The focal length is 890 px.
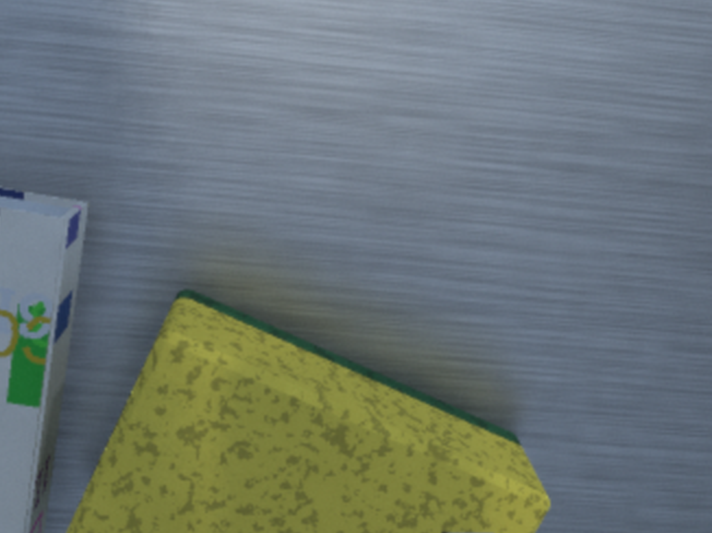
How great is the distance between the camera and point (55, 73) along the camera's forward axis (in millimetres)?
206

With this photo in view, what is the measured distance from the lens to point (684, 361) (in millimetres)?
236

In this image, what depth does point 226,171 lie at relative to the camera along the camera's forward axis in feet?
0.705

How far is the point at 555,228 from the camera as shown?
0.735 feet

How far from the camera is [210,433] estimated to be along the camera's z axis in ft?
0.644

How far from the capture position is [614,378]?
23.6 cm

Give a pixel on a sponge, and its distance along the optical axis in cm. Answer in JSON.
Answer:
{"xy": [295, 499], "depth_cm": 20.2}
